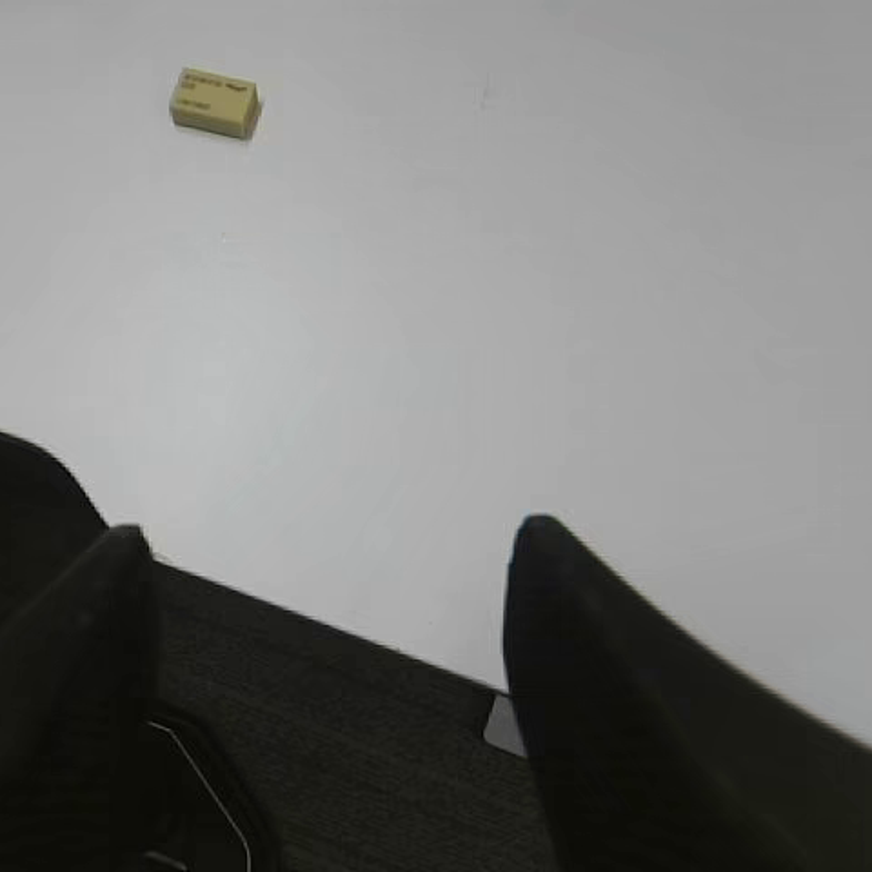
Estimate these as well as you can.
**Question:** In the direction the gripper is pointing, how far off is the eraser?
[A] 0.156 m
[B] 0.281 m
**Answer:** B

**Question:** Estimate the vertical offset, in the gripper's frame, from the end-effector axis to the eraser.
[A] down by 0.033 m
[B] up by 0.033 m
**Answer:** B

**Question:** How far do I shift left or right to line up with the eraser?
[A] right by 0.042 m
[B] left by 0.042 m
**Answer:** B

